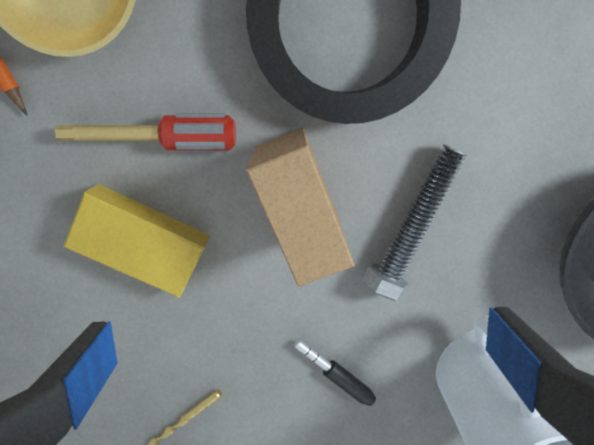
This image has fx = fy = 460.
The z-distance from the camera to the mug at 487,397 is 26.3 cm.
The estimated distance from the screwdriver at 167,132 to the mug at 487,397 is 23.4 cm.
The bolt at 413,228 lies at a distance from the block at 135,239 of about 16.3 cm.
As far as I can tell, the block at 135,239 is 26.7 cm from the camera.
In this image, the plug at 339,375 is behind the box at 299,208 by roughly 10.0 cm.
The range from the camera to the screwdriver at 167,132 is 25.1 cm.
When point 269,189 and the bolt at 413,228 are compared by distance to the camera, the closer is point 269,189.
Point 259,424 has a depth from the camera of 33.8 cm.
